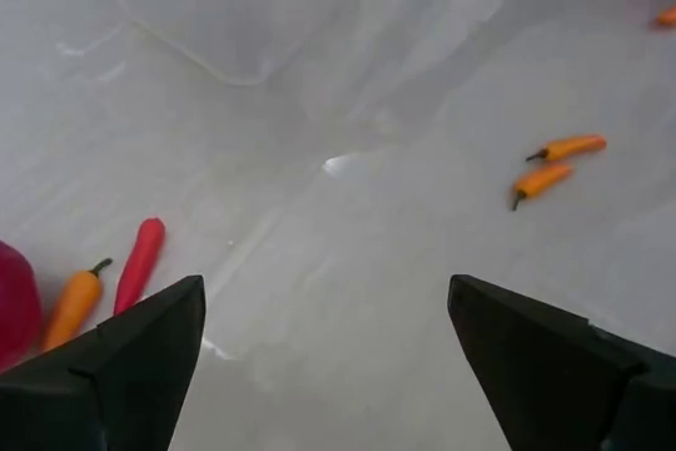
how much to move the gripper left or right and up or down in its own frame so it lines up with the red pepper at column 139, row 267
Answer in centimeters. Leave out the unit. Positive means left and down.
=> 8.9, 3.6
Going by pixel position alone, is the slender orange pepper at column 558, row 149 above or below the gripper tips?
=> above
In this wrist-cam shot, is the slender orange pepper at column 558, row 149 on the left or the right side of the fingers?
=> right
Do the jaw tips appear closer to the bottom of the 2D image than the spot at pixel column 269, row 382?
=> no
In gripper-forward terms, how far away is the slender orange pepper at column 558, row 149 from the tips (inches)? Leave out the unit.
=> 7.4
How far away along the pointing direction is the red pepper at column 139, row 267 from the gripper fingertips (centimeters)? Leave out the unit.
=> 9.7
